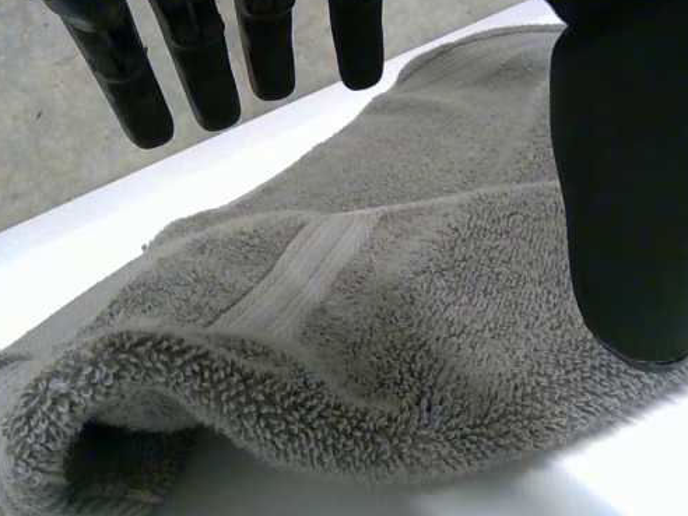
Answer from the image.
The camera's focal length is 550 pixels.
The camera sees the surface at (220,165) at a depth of 573 mm.
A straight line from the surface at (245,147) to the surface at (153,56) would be 176 mm long.
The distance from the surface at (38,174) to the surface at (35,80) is 104 mm.
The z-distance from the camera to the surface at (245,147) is 605 mm.
